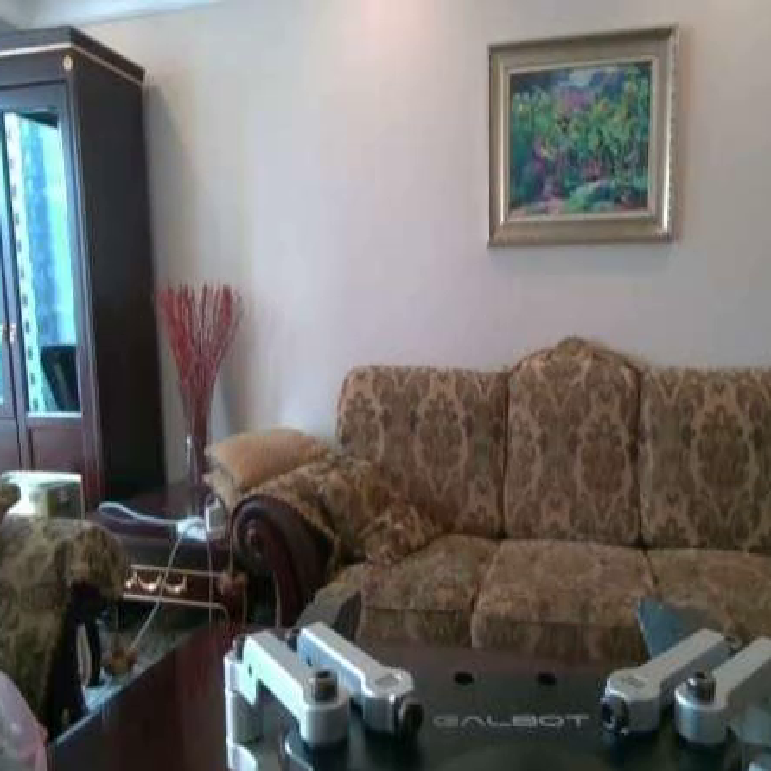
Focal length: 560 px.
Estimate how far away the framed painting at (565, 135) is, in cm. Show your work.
True size ≈ 77.7 cm
Opposite edges: (491, 135), (673, 135)
Size in pixels = 673 - 491 = 182 px
Distance = focal length * true size / size in pixels = 560 * 77.7 / 182 = 239.1 cm
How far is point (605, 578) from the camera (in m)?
1.833
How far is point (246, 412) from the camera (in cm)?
293.3
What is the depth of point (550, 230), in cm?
251.7
